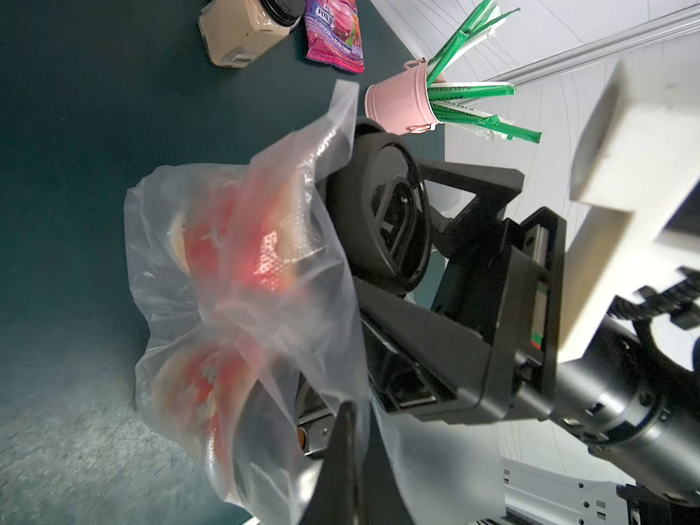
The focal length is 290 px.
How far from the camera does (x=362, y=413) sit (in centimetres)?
8.7

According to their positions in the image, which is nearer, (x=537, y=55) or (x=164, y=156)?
(x=164, y=156)

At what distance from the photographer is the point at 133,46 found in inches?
9.52

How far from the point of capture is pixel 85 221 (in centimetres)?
22.0

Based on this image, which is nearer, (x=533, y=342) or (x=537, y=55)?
(x=533, y=342)

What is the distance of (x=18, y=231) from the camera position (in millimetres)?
194

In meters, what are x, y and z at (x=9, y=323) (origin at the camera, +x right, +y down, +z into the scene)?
(-0.220, 0.037, 0.193)

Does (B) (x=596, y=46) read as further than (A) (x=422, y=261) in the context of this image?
Yes

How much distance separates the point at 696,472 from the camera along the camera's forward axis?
124 mm

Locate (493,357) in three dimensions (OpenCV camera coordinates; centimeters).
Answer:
(5.3, 3.3, 10.9)

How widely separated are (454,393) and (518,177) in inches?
4.44

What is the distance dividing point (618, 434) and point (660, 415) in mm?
18

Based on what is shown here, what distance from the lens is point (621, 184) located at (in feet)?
0.233

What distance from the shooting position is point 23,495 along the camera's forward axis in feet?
0.650

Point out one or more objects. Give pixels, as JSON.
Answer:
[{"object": "bag", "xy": [256, 318]}]

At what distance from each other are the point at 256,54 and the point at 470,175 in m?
0.256

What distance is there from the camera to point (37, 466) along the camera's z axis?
0.203 meters

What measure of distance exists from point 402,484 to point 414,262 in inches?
21.62
